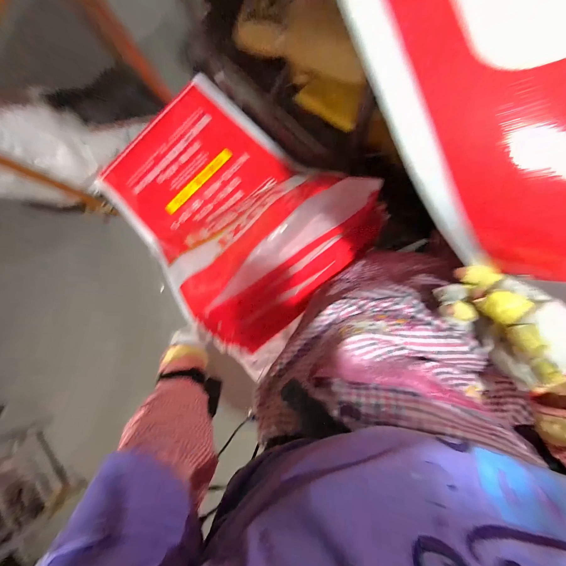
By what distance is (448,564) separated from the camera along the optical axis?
0.336ft

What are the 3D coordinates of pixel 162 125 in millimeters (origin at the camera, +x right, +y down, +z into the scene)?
(-459, -600, 911)

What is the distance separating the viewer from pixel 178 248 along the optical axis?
31.19 inches

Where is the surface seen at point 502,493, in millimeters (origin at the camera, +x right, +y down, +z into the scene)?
(121, 116, 132)

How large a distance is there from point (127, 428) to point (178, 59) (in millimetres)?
1604

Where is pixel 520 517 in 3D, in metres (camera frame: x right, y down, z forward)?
(0.119, 0.118, 0.121)

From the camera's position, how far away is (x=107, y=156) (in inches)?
38.44

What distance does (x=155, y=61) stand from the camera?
113.8cm

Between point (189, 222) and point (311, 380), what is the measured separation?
2.534 feet

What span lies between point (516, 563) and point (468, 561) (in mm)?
20

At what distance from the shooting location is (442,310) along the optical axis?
0.28m

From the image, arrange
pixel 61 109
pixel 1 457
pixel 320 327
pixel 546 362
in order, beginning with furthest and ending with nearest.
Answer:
pixel 1 457 > pixel 61 109 > pixel 320 327 > pixel 546 362

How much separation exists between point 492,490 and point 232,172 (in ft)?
3.08

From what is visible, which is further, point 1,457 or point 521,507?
point 1,457

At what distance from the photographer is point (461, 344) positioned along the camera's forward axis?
27.5 centimetres

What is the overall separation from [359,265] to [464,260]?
1.032 feet

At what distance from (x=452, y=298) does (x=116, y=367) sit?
6.501 ft

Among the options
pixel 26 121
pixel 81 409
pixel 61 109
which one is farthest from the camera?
pixel 81 409

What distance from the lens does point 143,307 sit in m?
1.74

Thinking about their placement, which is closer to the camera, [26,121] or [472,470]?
[472,470]

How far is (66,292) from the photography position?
4.378ft

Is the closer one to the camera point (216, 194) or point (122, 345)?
point (216, 194)

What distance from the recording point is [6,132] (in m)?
0.69
